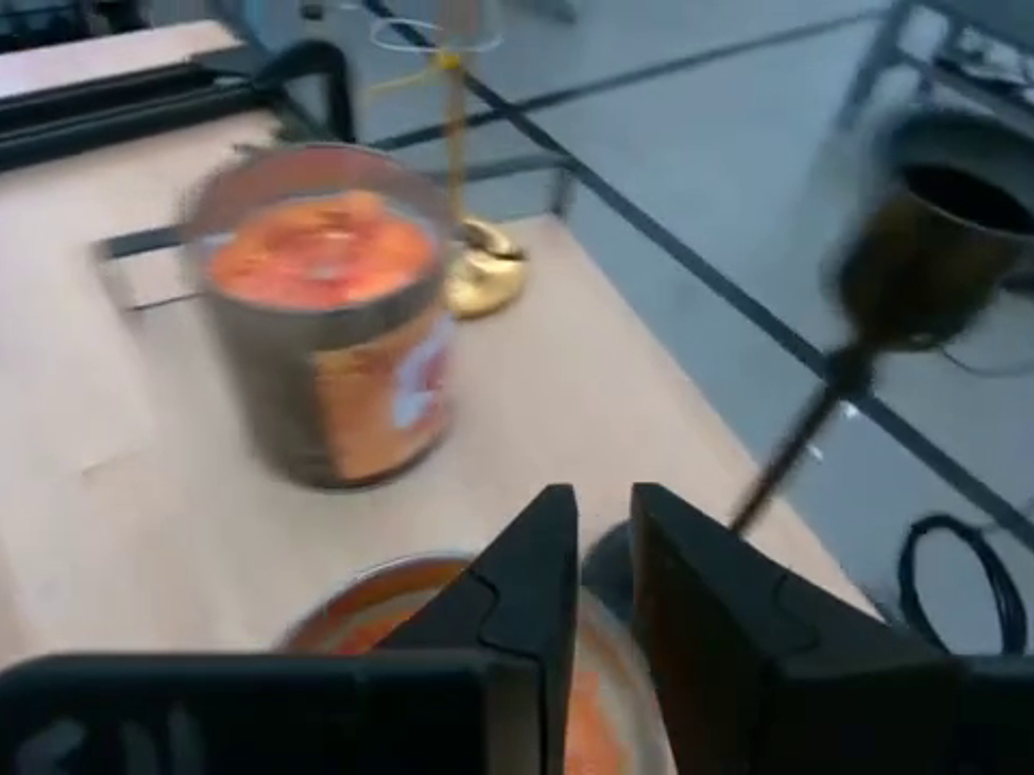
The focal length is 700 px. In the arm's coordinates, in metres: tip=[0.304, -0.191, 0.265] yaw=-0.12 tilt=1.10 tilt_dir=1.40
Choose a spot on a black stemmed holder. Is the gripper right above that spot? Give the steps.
Black stemmed holder: at (948, 227)
Where the gripper would land: below the image
Error right in the image ≈ 0.041 m
Error up in the image ≈ 0.019 m
Image right, in the arm's axes = (cos(yaw), sin(yaw)) = (cos(-0.12), sin(-0.12)) = (0.993, -0.120)
Image up, in the arm's axes = (-sin(yaw), cos(yaw)) = (0.120, 0.993)
Move = error right × image right + error up × image up = 0.041 × (0.993, -0.120) + 0.019 × (0.120, 0.993) = (0.043, 0.014) m
Target = tip + move = (0.304, -0.191) + (0.043, 0.014) = (0.347, -0.177) m
Length of the move = √(0.043² + 0.014²) = 0.045 m
Lined up (within 0.02 m)? 0.045 ≥ 0.02, so no
